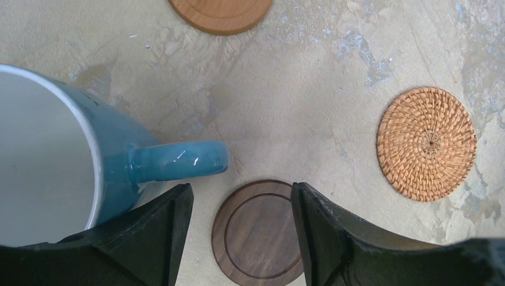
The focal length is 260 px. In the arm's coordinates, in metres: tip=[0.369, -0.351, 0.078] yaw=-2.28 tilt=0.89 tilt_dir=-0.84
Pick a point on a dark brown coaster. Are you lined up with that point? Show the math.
Dark brown coaster: pixel (255, 232)
Spot straight below the gripper: (234, 179)
Error right in the image ≈ 0.018 m
Error up in the image ≈ -0.043 m
Image right, in the arm's axes = (cos(yaw), sin(yaw)) = (cos(-2.28), sin(-2.28)) = (-0.651, -0.759)
Image up, in the arm's axes = (-sin(yaw), cos(yaw)) = (0.759, -0.651)
Move = error right × image right + error up × image up = 0.018 × (-0.651, -0.759) + (-0.043) × (0.759, -0.651) = (-0.044, 0.014) m
Target = tip + move = (0.369, -0.351) + (-0.044, 0.014) = (0.325, -0.337) m
Length of the move = √((-0.044)² + 0.014²) = 0.046 m
Lined up (within 0.02 m)? 0.046 ≥ 0.02, so no
